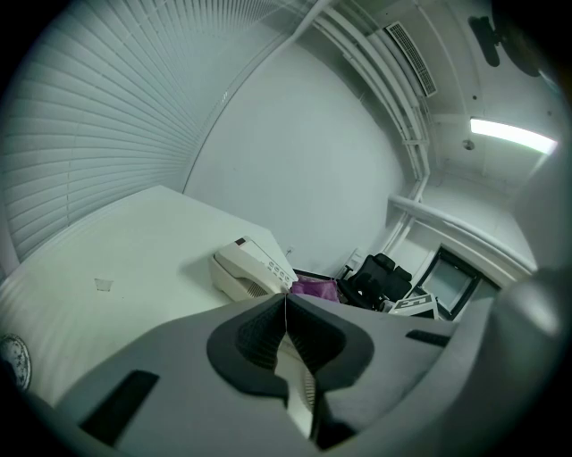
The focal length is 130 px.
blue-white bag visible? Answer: no
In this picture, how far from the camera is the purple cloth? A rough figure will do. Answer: approximately 22 centimetres
